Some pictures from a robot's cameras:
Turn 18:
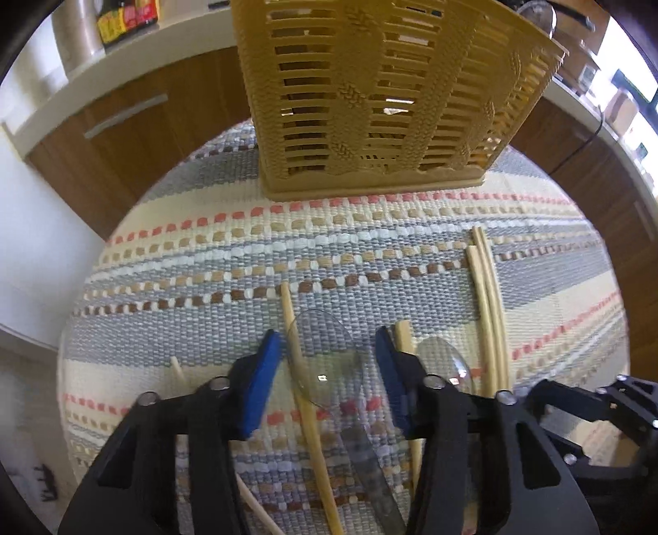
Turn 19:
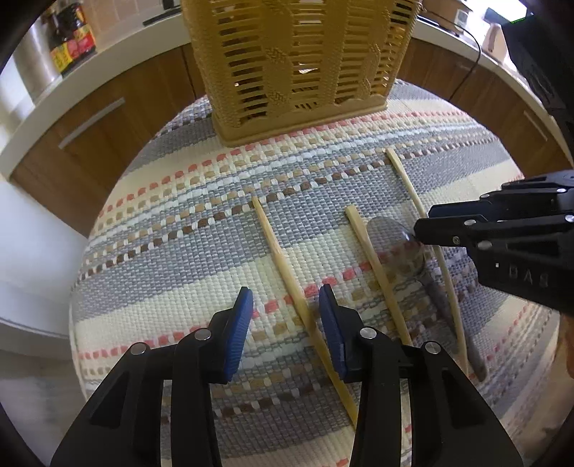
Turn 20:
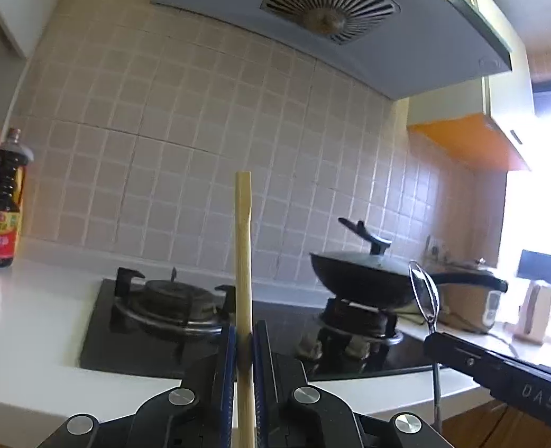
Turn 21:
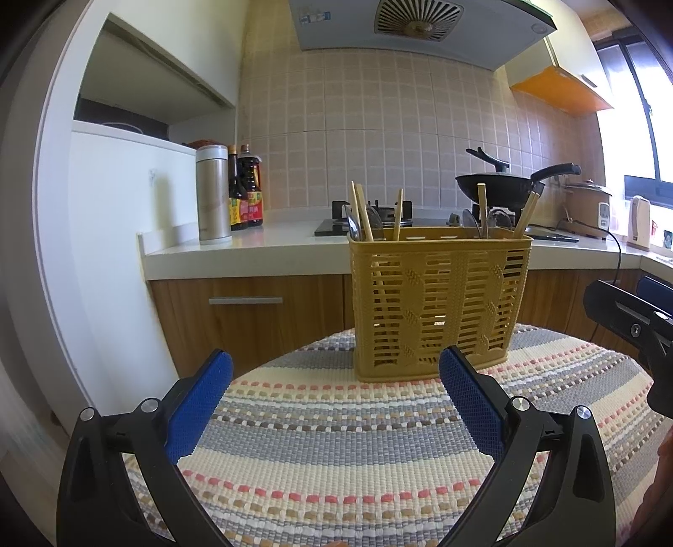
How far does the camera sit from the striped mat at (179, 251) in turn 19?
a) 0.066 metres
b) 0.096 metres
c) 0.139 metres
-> c)
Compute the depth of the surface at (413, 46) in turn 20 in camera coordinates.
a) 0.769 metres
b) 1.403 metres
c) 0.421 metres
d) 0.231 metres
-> a)
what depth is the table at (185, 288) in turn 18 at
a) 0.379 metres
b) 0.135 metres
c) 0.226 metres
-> b)
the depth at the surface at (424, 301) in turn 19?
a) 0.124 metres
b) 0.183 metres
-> a)
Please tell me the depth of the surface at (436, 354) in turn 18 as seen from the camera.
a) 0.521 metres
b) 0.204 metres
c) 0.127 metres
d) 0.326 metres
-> c)
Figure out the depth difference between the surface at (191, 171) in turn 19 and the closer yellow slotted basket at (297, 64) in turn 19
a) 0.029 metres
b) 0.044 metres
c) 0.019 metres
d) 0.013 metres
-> b)
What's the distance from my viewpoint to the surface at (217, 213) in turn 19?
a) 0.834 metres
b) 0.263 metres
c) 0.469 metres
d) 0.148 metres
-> d)
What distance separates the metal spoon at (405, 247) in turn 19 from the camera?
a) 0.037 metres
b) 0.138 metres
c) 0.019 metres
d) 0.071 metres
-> b)
